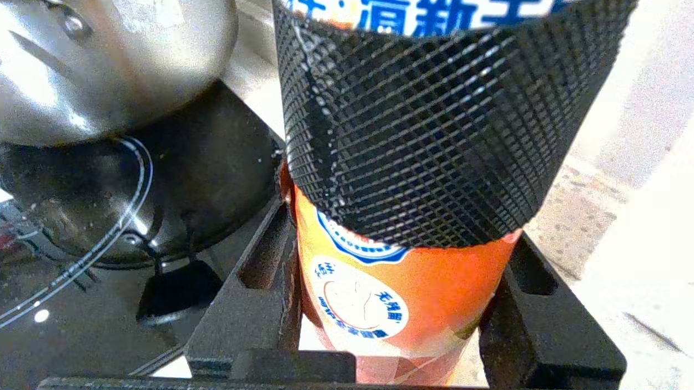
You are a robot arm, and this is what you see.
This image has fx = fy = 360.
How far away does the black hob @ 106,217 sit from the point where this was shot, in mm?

213 millimetres

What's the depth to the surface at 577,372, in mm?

66 millimetres

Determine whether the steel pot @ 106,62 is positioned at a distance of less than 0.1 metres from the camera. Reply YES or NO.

NO

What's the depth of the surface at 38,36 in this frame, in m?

0.204 metres

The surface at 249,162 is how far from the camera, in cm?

24.5 centimetres

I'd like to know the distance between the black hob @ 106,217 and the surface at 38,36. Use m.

0.107 metres

